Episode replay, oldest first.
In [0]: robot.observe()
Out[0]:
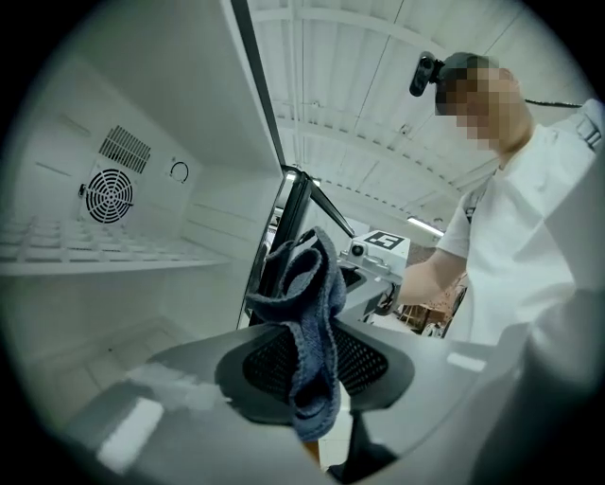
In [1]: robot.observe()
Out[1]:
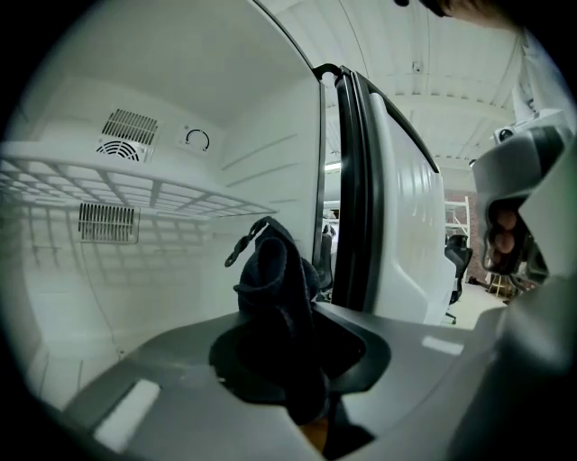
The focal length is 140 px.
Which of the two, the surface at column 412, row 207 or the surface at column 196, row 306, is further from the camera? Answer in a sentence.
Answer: Between the surface at column 412, row 207 and the surface at column 196, row 306, the one lying at greater depth is the surface at column 196, row 306.
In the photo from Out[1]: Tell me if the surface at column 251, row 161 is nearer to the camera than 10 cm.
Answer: Nope
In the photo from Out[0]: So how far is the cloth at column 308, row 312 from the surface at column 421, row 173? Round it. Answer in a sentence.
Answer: The vector from the cloth at column 308, row 312 to the surface at column 421, row 173 has a length of 265 cm.
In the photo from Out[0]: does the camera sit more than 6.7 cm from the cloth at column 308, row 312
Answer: Yep
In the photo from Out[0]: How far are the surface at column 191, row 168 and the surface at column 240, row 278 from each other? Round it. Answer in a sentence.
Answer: In the real scene, the surface at column 191, row 168 and the surface at column 240, row 278 are separated by 27 cm, point to point.
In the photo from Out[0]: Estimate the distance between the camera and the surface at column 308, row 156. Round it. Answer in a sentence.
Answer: The surface at column 308, row 156 has a depth from the camera of 255 cm.
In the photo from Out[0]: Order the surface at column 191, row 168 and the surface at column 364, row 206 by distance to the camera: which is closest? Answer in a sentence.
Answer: In the depth comparison of the surface at column 191, row 168 and the surface at column 364, row 206, the closer one is the surface at column 191, row 168.
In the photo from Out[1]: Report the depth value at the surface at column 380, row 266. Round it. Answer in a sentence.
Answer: The camera is separated from the surface at column 380, row 266 by 12 cm.
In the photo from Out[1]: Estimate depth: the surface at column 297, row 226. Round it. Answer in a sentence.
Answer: The distance from the camera to the surface at column 297, row 226 is 13 cm.
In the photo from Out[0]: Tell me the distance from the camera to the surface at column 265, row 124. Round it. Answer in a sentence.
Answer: The estimated depth of the surface at column 265, row 124 from the camera is 14 cm.
